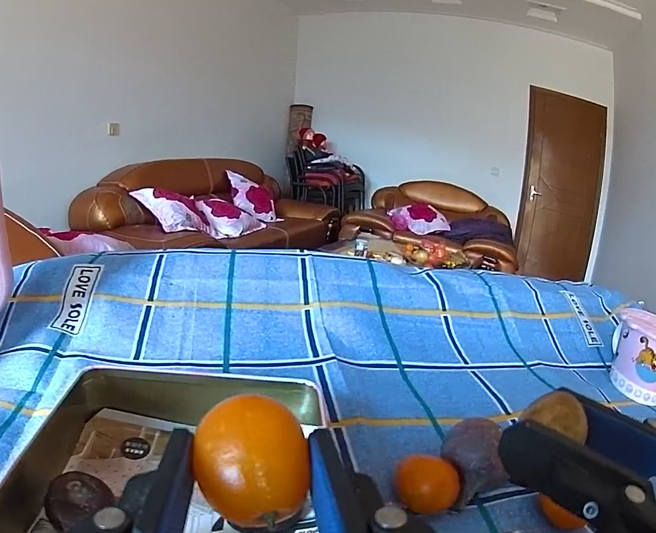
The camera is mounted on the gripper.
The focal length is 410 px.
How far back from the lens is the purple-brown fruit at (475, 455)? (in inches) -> 8.1
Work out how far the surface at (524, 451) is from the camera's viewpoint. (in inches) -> 4.2
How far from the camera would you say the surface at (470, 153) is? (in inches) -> 157.7
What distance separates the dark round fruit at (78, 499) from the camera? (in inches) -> 5.5
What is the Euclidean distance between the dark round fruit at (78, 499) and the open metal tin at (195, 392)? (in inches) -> 4.1
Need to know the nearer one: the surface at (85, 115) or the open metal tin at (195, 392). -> open metal tin at (195, 392)
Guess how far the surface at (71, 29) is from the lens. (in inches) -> 74.4
